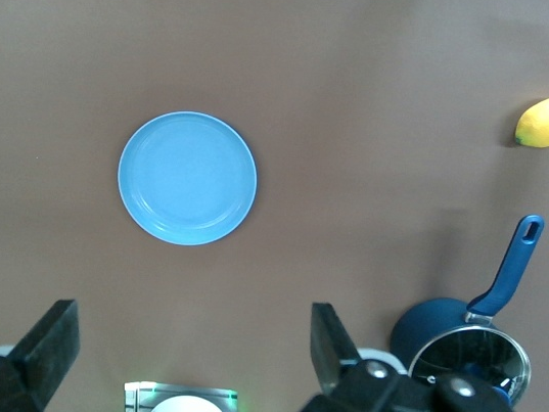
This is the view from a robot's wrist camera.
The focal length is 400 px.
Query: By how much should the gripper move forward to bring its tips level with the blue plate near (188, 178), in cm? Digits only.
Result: 42.4
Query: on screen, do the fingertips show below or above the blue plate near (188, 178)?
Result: below
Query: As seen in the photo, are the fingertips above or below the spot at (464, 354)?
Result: above
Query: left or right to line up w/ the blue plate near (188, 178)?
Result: left
